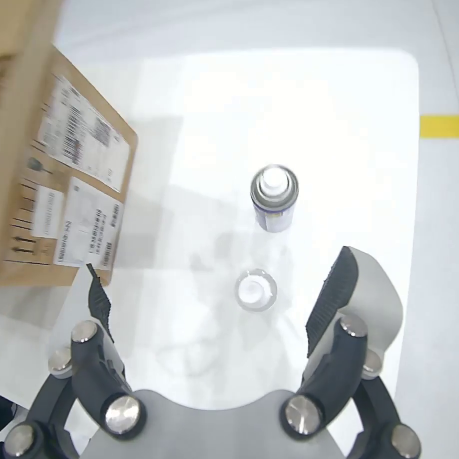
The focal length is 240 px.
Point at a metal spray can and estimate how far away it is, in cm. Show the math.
Position in the image: (274, 184)
Edge pixels: (251, 198), (296, 198)
Size in the image = 296 - 251 = 45 px
Real size ≈ 4.1 cm
Distance = focal length × real size / size in the image = 240 × 4.1 / 45 = 21.9 cm
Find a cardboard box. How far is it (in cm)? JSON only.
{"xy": [22, 158], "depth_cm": 21.6}
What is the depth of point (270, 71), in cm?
33.9
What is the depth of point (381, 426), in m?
0.069
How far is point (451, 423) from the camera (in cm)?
68.1
